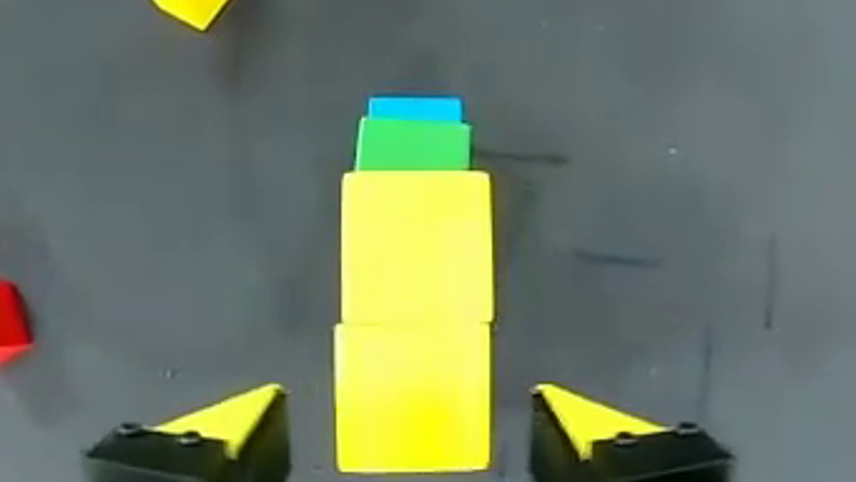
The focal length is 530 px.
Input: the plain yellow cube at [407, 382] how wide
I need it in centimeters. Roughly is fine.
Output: 3 centimetres
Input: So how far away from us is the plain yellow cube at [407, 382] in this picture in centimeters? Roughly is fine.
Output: 10 centimetres
